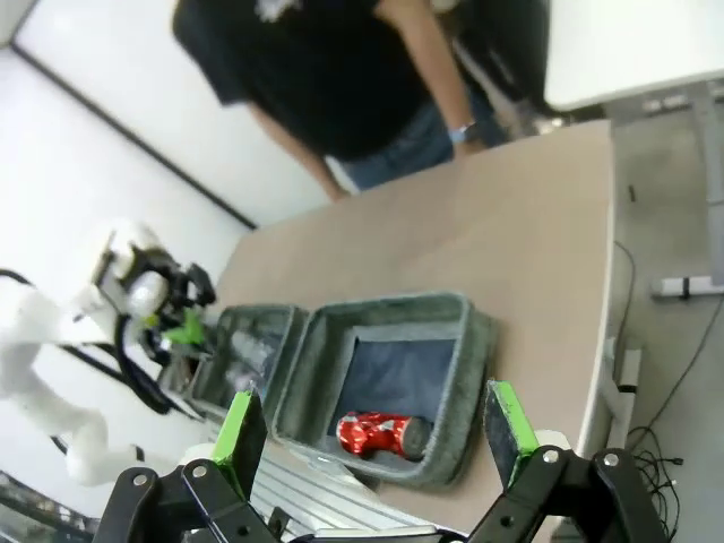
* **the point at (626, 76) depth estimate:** 54.7 cm
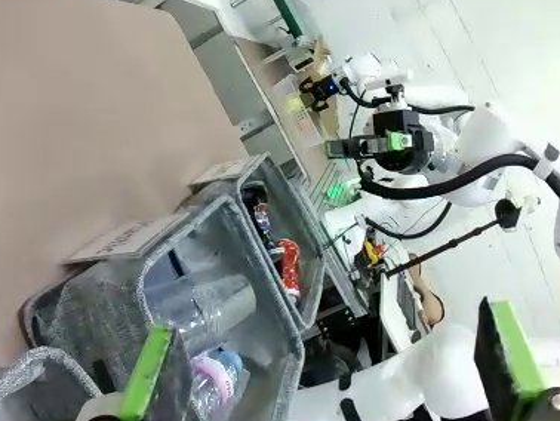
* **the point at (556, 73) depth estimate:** 310.6 cm
